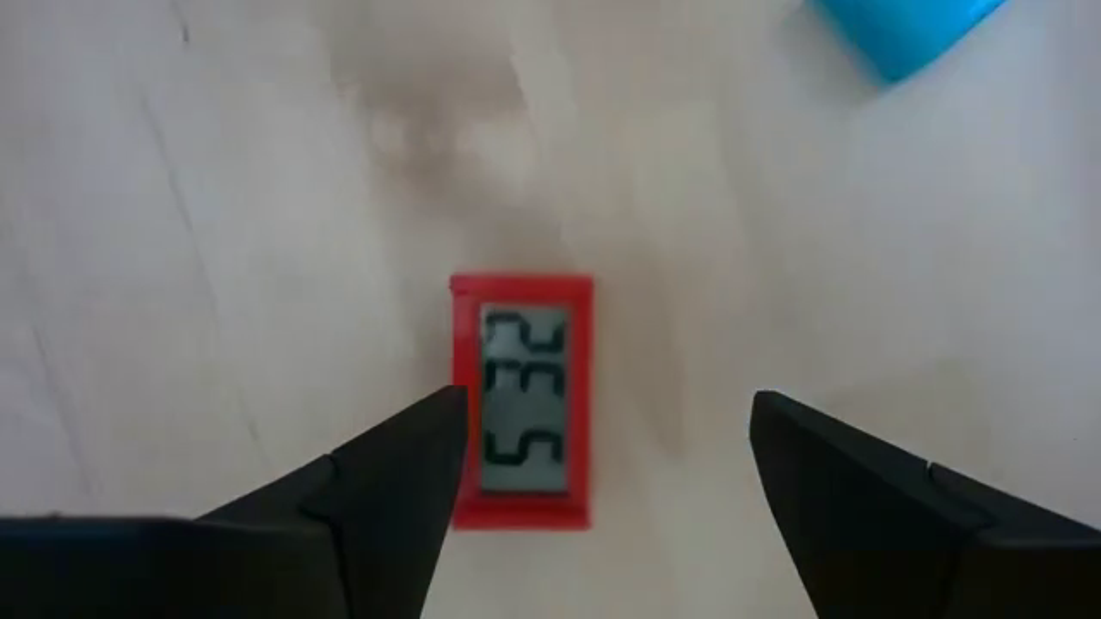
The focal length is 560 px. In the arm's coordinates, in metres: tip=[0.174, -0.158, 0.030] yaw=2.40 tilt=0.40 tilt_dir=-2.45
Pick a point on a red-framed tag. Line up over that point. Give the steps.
Red-framed tag: pixel (522, 320)
Spot straight below the gripper: (591, 398)
Error right in the picture ≈ -0.017 m
Error up in the picture ≈ 0.020 m
Picture right, in the arm's axes = (cos(yaw), sin(yaw)) = (cos(2.40), sin(2.40)) = (-0.737, 0.675)
Picture up, in the arm's axes = (-sin(yaw), cos(yaw)) = (-0.675, -0.737)
Move = error right × picture right + error up × picture up = -0.017 × (-0.737, 0.675) + 0.020 × (-0.675, -0.737) = (-0.001, -0.026) m
New position = tip + move = (0.174, -0.158) + (-0.001, -0.026) = (0.173, -0.184) m
Length of the move = √((-0.001)² + (-0.026)²) = 0.026 m
Lined up already (within 0.02 m)? 0.026 ≥ 0.02, so no
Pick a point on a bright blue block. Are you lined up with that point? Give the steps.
Bright blue block: pixel (904, 31)
Spot straight below the gripper: (591, 398)
Error right in the picture ≈ 0.076 m
Error up in the picture ≈ 0.089 m
Picture right, in the arm's axes = (cos(yaw), sin(yaw)) = (cos(2.40), sin(2.40)) = (-0.737, 0.675)
Picture up, in the arm's axes = (-sin(yaw), cos(yaw)) = (-0.675, -0.737)
Move = error right × picture right + error up × picture up = 0.076 × (-0.737, 0.675) + 0.089 × (-0.675, -0.737) = (-0.116, -0.014) m
New position = tip + move = (0.174, -0.158) + (-0.116, -0.014) = (0.058, -0.172) m
Length of the move = √((-0.116)² + (-0.014)²) = 0.117 m
Lined up (within 0.02 m)? 0.117 ≥ 0.02, so no
